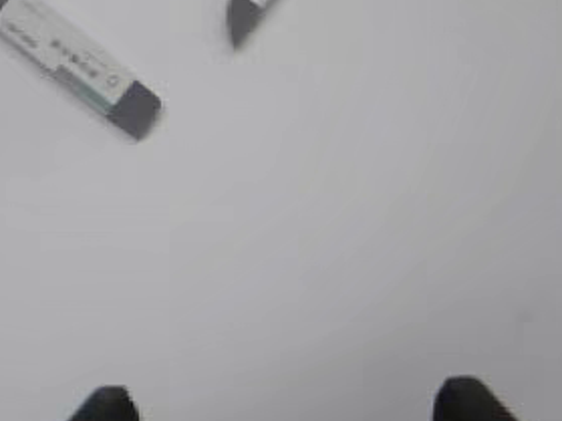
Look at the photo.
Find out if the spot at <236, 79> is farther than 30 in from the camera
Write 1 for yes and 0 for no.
0
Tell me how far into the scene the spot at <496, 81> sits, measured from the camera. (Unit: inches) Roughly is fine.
Somewhere near 14 in.
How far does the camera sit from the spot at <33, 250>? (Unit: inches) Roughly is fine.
Roughly 13 in.
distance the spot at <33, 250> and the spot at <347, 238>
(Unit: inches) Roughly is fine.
Roughly 4 in.
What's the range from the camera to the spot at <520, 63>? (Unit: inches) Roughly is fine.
Roughly 14 in.
